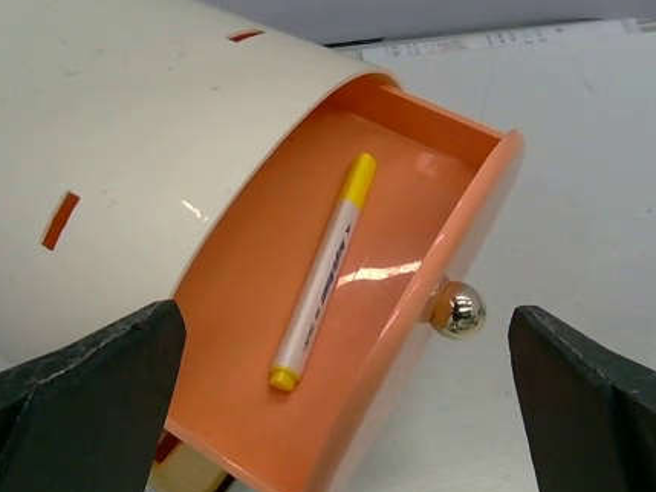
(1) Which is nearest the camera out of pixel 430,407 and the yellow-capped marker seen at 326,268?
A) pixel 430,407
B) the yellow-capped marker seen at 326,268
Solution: B
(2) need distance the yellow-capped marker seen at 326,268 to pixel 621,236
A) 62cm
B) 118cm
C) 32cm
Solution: C
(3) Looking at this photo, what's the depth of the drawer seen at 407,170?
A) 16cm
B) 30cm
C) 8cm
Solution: B
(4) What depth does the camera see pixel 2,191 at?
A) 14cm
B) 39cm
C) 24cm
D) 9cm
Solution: C
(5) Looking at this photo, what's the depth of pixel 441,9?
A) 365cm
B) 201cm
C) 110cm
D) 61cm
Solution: D
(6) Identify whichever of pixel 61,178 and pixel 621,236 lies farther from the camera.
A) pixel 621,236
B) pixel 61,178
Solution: A
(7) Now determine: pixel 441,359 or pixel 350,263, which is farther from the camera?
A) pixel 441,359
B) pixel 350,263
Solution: A
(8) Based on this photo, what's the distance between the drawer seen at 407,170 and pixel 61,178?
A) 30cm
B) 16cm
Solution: B
